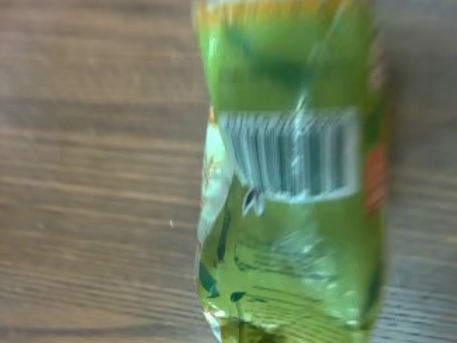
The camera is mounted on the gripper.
the barcode at (295, 148) how wide
Report lengths in centimeters. Answer in a sentence.
Answer:
I'd put it at 2.1cm.
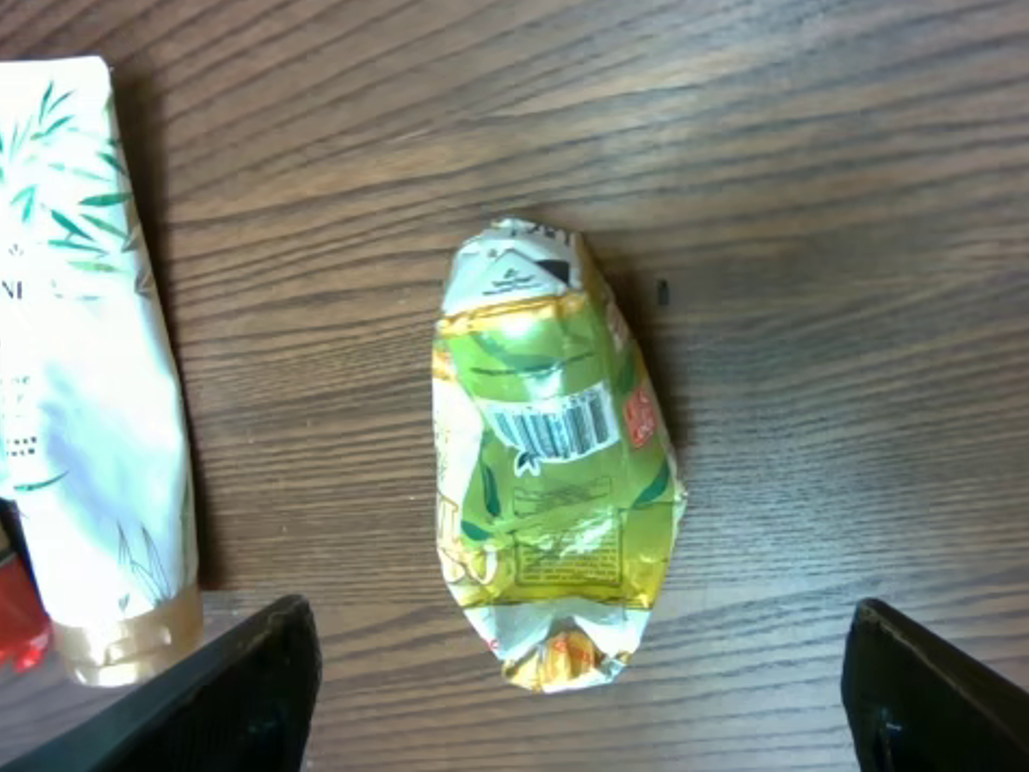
the green packet at (563, 489) how wide
Report lengths in centimeters. Answer in a sentence.
Answer:
I'd put it at 6.1cm.
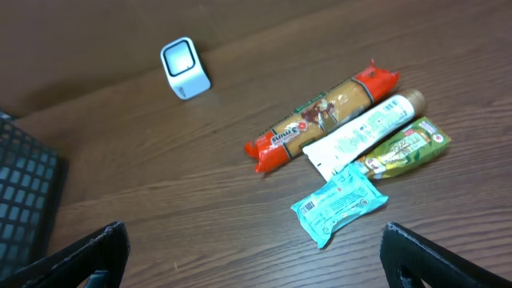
the green-banded packet at (420, 142) how wide
Report lengths in centimeters. Answer in a sentence.
Answer:
I'd put it at 5.7cm.
